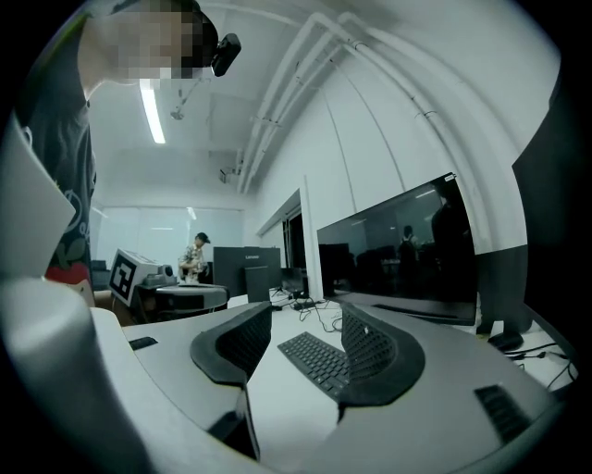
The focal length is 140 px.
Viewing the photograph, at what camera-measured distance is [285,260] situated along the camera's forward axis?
206.6cm

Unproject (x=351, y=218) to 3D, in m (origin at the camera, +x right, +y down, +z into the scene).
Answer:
(0.199, -0.067, 0.526)

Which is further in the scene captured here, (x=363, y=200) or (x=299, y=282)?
(x=299, y=282)

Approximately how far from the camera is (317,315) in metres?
0.704

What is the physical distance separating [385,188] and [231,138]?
10.789 feet

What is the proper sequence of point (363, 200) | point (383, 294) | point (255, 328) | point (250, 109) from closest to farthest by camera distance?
point (255, 328), point (383, 294), point (363, 200), point (250, 109)

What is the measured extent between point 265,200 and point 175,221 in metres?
2.145

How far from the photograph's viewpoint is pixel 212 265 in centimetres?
132.4

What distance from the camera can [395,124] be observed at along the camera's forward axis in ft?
1.730

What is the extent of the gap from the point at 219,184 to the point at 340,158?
10.550 ft

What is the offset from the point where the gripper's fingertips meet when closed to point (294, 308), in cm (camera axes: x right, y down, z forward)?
(-3.4, 41.5, 72.0)

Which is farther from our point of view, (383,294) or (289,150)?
(289,150)

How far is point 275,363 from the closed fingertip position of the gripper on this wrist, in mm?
413

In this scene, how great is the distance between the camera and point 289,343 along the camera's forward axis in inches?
16.58

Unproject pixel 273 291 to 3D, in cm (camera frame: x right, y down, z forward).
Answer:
(-31.0, 62.7, 148.4)

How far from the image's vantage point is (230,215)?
311.1 cm

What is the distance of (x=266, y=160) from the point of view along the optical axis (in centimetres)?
261.1

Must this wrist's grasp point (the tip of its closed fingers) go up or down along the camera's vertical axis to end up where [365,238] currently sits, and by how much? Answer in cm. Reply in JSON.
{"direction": "up", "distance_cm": 4.1}

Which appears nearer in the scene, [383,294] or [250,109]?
[383,294]

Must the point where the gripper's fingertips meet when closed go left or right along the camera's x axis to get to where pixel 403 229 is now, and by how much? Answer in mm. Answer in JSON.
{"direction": "right", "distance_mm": 299}

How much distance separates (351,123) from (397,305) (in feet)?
3.534

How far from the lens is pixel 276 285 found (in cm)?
108.6

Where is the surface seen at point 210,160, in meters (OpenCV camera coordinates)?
(-2.330, -1.915, 2.976)

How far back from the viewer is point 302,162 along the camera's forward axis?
1382 millimetres

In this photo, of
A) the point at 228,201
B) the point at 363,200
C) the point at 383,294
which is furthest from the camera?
the point at 228,201

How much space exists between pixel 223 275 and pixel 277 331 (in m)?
0.478

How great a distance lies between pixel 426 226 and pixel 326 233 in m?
0.437
